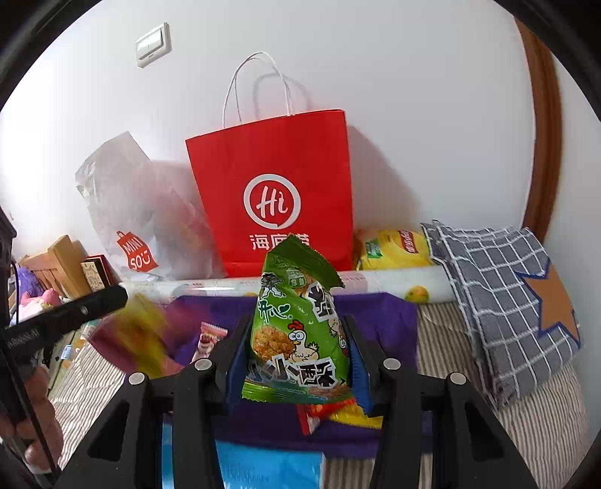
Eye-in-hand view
> Depth-wise, which is further back, the spot at pixel (383, 265) or the spot at pixel (430, 331)? Reply in plain English.
The spot at pixel (383, 265) is farther.
> Depth-wise, which is further back, the spot at pixel (331, 321) or the spot at pixel (393, 192)? Reply in plain English.
The spot at pixel (393, 192) is farther.
> Depth-wise, which is further back, the spot at pixel (190, 181) or the spot at pixel (173, 225)? Reply in plain English.
The spot at pixel (190, 181) is farther.
> I want to know how far the spot at pixel (458, 189) is from the camera. Reply in plain English.
Depth: 36 centimetres.
